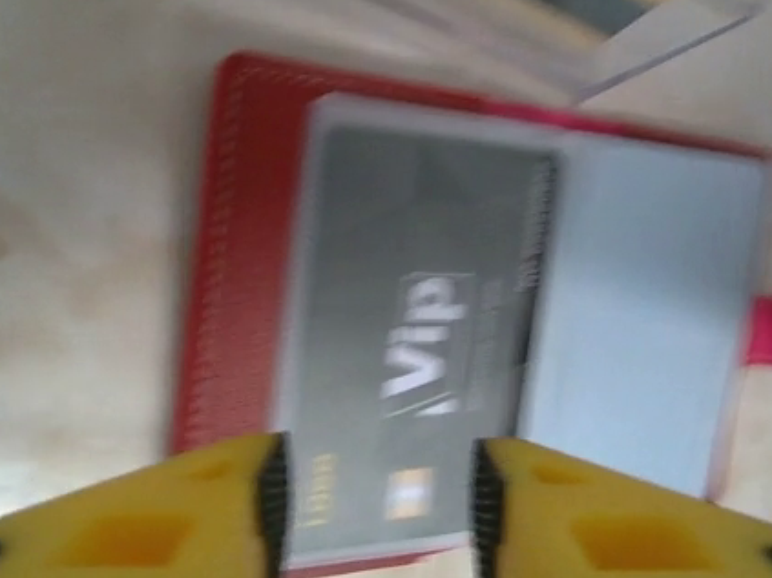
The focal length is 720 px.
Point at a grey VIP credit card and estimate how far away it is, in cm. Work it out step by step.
Pixel: (422, 201)
Endpoints: (370, 557), (439, 112)
Span in pixels = sqrt((439 - 370)^2 + (557 - 112)^2) = 450 px
Actual span: about 9.4 cm
Depth = focal length * actual span / span in pixels = 720 * 9.4 / 450 = 15.0 cm
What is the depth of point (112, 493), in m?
0.073
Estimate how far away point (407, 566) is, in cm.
16.5
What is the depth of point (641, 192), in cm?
17.6
